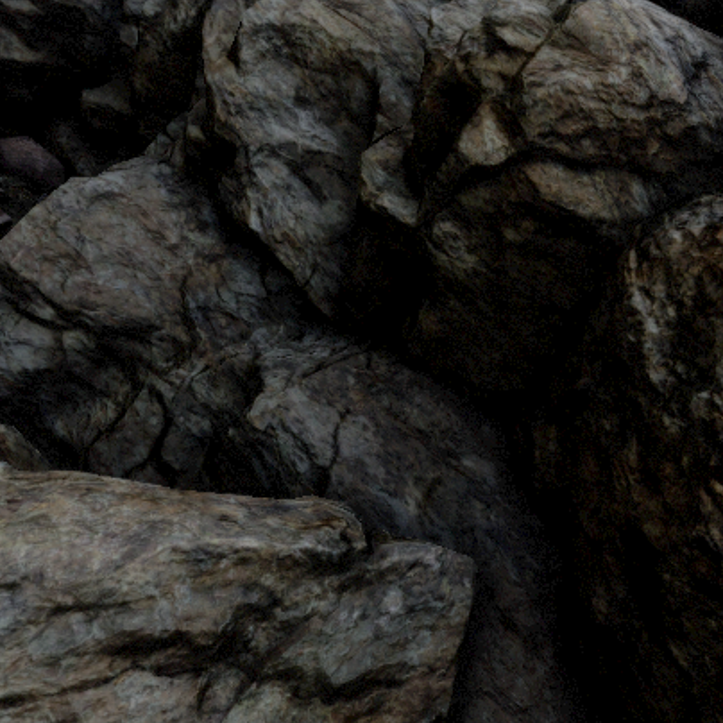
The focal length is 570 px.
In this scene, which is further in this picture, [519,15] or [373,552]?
[519,15]

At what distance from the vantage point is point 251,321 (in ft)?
19.5

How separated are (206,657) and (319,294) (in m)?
3.66

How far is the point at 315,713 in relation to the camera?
310 centimetres

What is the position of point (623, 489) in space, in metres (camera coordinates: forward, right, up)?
(3.45, 1.65, -0.81)

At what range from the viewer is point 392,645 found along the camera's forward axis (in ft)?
11.1

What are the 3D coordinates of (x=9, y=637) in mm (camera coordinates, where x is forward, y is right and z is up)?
(2497, -1521, -1209)

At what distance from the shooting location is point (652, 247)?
378 centimetres

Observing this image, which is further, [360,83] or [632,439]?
[360,83]

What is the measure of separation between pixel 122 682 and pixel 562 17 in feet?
16.8

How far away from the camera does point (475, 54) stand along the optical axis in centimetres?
434

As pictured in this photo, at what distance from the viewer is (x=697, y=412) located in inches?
122

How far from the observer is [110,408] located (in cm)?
567

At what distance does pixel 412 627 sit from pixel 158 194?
5.41 meters

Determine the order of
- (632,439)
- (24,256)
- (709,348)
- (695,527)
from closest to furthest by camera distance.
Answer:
(695,527), (709,348), (632,439), (24,256)

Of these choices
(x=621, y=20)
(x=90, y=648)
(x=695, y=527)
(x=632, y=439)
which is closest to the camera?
(x=90, y=648)

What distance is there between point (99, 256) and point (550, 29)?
15.3ft

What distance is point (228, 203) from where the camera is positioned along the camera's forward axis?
644 cm

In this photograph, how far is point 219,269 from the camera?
244 inches

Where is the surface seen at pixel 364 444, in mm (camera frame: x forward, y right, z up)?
(4756, 29, -713)

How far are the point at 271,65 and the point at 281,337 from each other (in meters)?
3.16

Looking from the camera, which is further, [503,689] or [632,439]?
[503,689]

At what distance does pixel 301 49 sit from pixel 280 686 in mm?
6381
